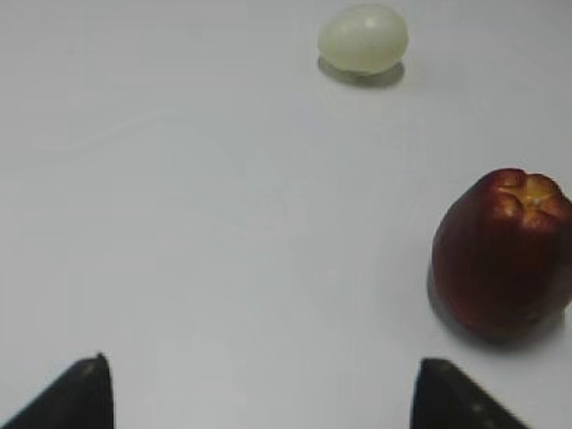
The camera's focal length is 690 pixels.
Question: How far away from the viewer does the apple at pixel column 506, row 253 sit?
Options: 123 cm | 17 cm | 64 cm | 33 cm
Answer: 33 cm

Question: Point column 370, row 258 vs point column 51, row 21: is the first one farther from the camera?
Options: No | Yes
Answer: No

Question: Say how far point column 370, row 258 is from the apple at pixel column 506, row 253.
Options: 5 cm | 9 cm | 3 cm
Answer: 9 cm

Question: At what distance from the camera does point column 405, row 253 appear?
Options: 11 cm | 40 cm | 21 cm | 5 cm
Answer: 40 cm

Question: Guess how far point column 60, row 156 is from the lens.
Options: 27 cm | 43 cm | 17 cm
Answer: 43 cm

Question: Camera distance of point column 122, row 282?
Options: 10 cm | 72 cm | 38 cm | 20 cm
Answer: 38 cm

Question: How far from the camera would you say point column 265, row 119 is?
Options: 46 cm | 99 cm | 22 cm
Answer: 46 cm

Question: Where along the depth axis is point column 330, row 250, counting from the camera?
Options: 66 cm | 40 cm
Answer: 40 cm

